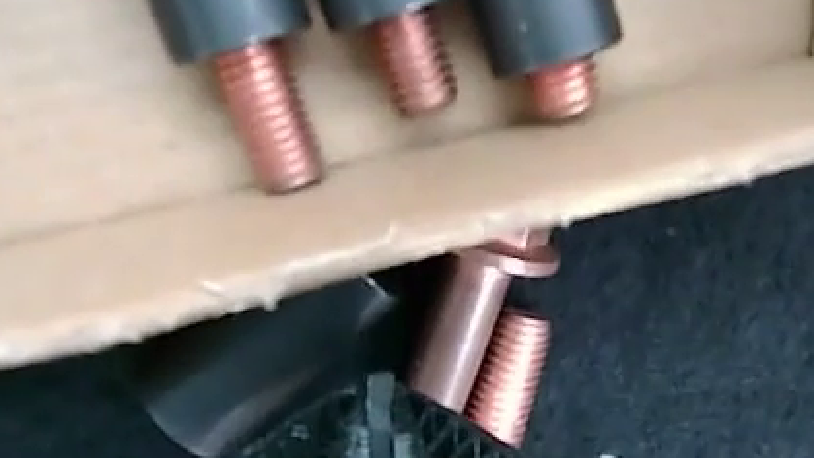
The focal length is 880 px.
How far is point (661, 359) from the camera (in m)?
0.159
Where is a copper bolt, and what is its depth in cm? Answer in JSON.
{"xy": [253, 74], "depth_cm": 12.3}
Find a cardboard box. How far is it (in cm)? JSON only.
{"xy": [63, 204], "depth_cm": 13.4}
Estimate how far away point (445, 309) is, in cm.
14.0
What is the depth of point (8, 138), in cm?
13.0
